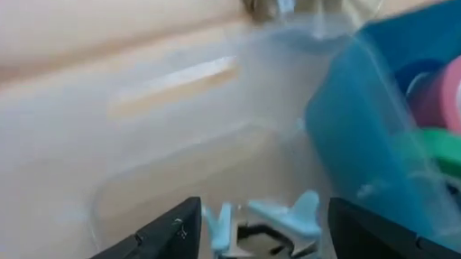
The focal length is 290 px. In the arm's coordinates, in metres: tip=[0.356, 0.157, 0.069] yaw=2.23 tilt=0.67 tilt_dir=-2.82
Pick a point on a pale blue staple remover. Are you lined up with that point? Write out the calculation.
Pale blue staple remover: at (304, 216)
Spot straight below the gripper: (249, 219)
Offset right in the picture ≈ 0.022 m
Offset up in the picture ≈ 0.001 m
Picture right, in the arm's axes = (cos(yaw), sin(yaw)) = (cos(2.23), sin(2.23)) = (-0.612, 0.790)
Picture up, in the arm's axes = (-sin(yaw), cos(yaw)) = (-0.790, -0.612)
Move = offset right × picture right + offset up × picture up = 0.022 × (-0.612, 0.790) + 0.001 × (-0.790, -0.612) = (-0.014, 0.017) m
Goal = tip + move = (0.356, 0.157) + (-0.014, 0.017) = (0.342, 0.174) m
Length of the move = √((-0.014)² + 0.017²) = 0.022 m
Lined up (within 0.02 m)? 0.022 ≥ 0.02, so no
